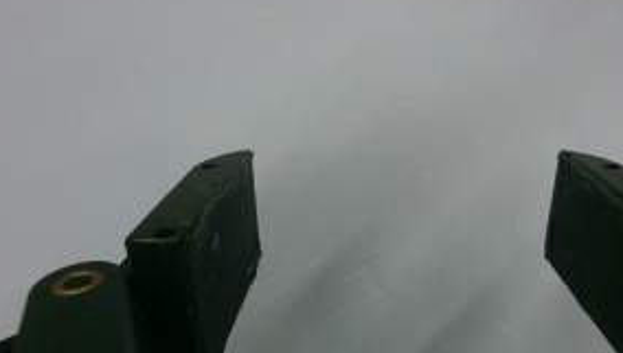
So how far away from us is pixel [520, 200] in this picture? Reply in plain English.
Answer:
Pixel [520, 200] sits about 12.7 cm away.
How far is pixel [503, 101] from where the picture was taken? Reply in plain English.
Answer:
About 14.2 cm from the camera.
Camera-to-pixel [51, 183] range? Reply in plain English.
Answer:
It's 14.2 cm away.
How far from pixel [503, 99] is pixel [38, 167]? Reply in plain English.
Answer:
Roughly 13.8 cm.
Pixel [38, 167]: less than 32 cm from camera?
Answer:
Yes
